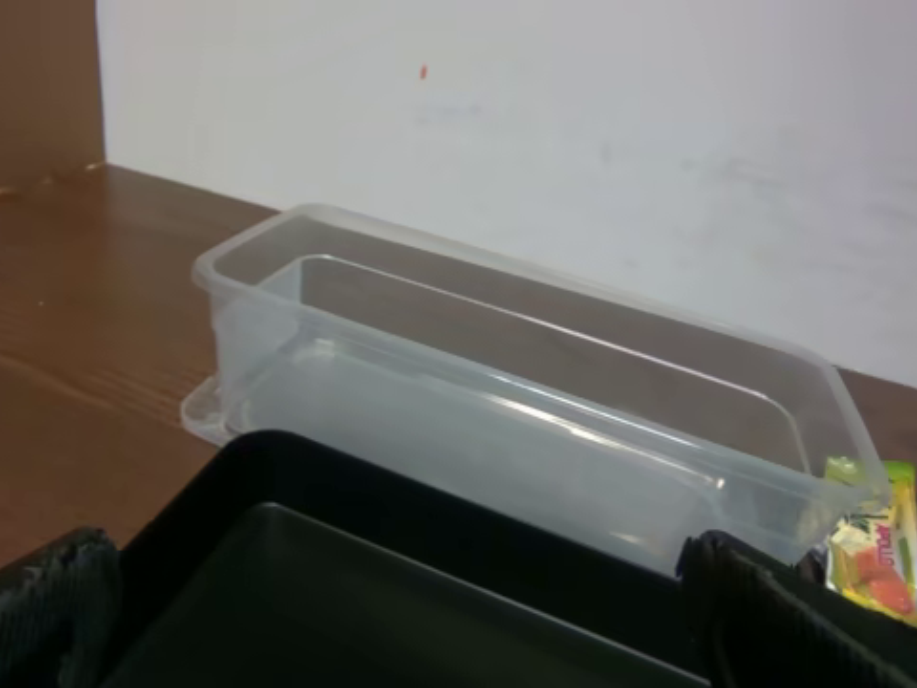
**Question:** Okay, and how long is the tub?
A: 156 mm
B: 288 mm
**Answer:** B

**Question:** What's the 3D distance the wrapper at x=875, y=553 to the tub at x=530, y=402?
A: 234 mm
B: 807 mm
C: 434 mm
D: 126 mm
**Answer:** A

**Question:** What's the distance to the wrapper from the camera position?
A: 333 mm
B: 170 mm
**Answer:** A

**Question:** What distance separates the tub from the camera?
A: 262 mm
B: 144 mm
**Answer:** A

